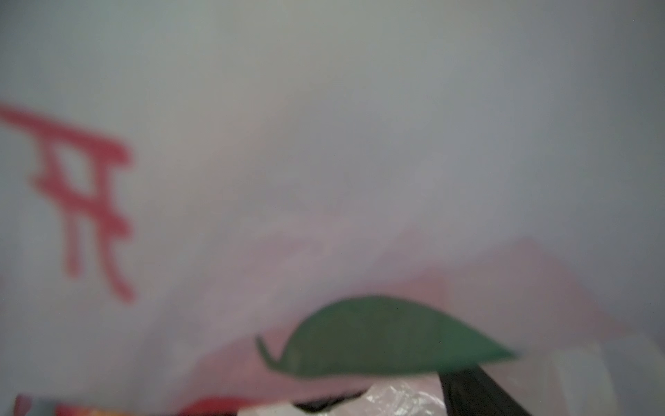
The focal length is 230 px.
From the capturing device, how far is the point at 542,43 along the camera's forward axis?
14.7 centimetres

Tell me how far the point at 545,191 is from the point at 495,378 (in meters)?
0.10

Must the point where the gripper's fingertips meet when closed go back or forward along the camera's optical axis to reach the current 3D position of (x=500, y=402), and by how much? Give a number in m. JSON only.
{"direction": "back", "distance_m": 0.033}

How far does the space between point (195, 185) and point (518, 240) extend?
21.2cm

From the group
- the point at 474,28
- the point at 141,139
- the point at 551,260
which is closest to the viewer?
the point at 551,260

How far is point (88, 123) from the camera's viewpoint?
0.20 m

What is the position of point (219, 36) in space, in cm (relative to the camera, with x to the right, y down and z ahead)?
(-9.3, -13.4, 18.9)

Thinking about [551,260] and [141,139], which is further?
[141,139]

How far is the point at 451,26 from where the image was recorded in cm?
15.9

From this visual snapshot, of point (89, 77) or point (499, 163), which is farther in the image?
point (89, 77)

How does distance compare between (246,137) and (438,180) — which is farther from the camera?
(246,137)

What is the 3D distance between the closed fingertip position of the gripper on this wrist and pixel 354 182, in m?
0.09

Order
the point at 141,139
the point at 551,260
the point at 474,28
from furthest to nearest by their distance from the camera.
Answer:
the point at 141,139, the point at 474,28, the point at 551,260

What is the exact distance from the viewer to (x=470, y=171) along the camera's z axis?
5.58 inches

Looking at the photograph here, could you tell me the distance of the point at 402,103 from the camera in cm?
15.5

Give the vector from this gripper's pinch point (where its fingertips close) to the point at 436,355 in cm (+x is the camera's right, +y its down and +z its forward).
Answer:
(5.3, 1.9, 2.7)

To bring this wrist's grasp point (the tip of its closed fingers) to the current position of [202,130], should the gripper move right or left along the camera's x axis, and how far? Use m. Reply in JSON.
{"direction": "left", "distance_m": 0.101}

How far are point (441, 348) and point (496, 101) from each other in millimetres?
141

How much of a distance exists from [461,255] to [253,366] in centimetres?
13.9

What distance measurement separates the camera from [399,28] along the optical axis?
16.4 centimetres

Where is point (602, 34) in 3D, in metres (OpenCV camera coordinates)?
(0.164, -0.102, 0.142)

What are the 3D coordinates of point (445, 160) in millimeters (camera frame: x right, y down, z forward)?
(69, -31, 145)

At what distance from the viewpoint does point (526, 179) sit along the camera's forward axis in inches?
5.36

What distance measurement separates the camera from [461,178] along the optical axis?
142 mm

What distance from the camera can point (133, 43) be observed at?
0.669ft

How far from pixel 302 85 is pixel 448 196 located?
0.12 meters
